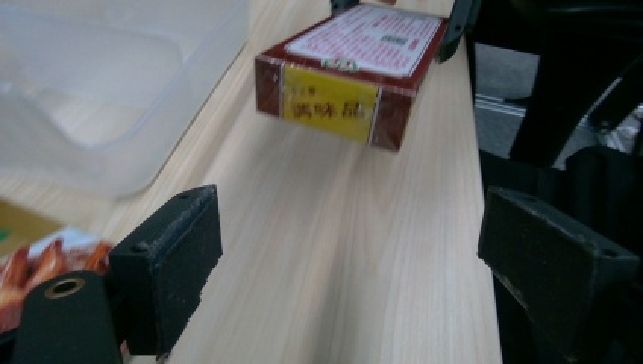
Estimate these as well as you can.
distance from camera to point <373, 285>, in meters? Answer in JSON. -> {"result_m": 0.182}
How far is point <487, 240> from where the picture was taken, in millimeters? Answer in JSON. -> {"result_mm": 89}
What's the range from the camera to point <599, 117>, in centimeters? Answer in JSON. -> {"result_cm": 116.4}
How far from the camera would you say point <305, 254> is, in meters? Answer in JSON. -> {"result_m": 0.190}
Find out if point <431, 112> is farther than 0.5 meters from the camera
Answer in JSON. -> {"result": false}
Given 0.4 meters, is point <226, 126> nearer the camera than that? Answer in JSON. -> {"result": true}
